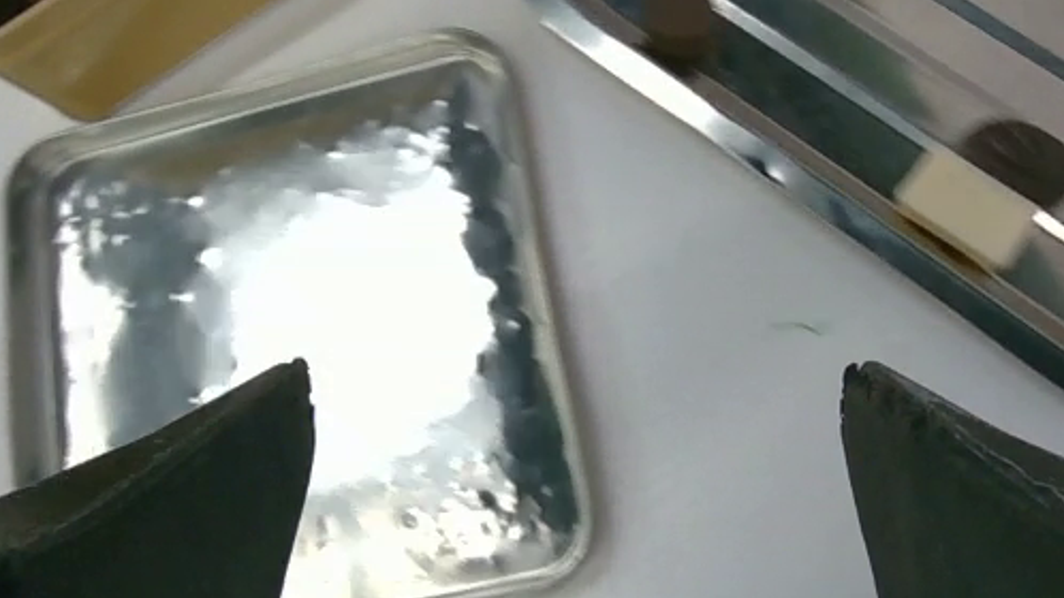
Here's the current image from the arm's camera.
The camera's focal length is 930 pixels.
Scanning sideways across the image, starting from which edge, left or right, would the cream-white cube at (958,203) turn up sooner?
right
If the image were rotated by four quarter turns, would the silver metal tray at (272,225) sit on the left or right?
left
